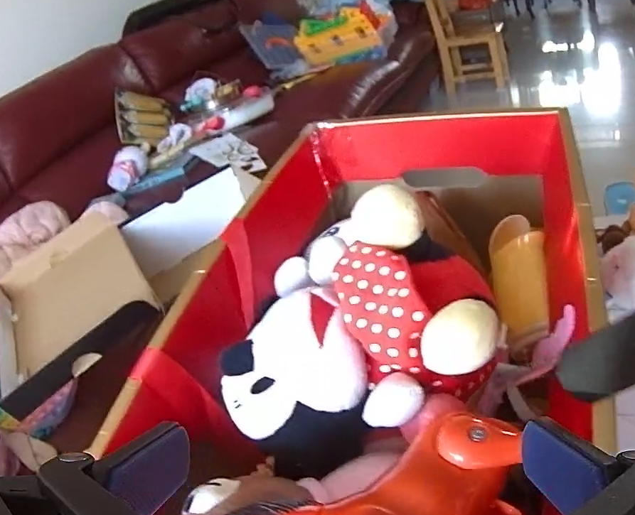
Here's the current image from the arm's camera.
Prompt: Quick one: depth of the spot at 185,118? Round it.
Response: Roughly 1.7 metres.

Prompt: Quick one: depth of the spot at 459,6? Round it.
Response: Roughly 2.8 metres.

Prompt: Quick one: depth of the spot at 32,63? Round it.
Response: Roughly 1.6 metres.

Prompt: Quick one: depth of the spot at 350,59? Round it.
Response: Roughly 2.2 metres.

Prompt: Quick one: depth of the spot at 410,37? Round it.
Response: Roughly 2.4 metres.

